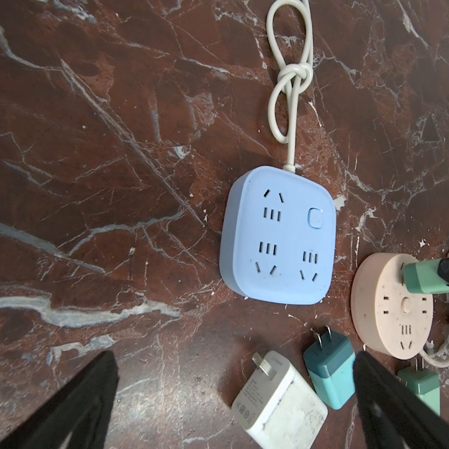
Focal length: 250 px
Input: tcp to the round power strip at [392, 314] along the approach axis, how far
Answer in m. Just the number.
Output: 0.124
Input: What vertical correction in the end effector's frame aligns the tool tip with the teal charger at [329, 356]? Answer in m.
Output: down 0.106
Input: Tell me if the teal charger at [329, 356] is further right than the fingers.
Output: Yes.
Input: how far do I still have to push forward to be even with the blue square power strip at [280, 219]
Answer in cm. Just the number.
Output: 11.7
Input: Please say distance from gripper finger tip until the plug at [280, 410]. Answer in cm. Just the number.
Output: 12.3
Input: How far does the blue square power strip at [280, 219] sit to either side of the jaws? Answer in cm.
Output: right 3.6
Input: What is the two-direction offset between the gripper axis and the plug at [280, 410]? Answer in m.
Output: right 0.033; down 0.110
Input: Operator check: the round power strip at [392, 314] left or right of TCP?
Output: right
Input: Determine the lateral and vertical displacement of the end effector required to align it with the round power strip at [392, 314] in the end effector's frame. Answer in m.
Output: right 0.157; down 0.100
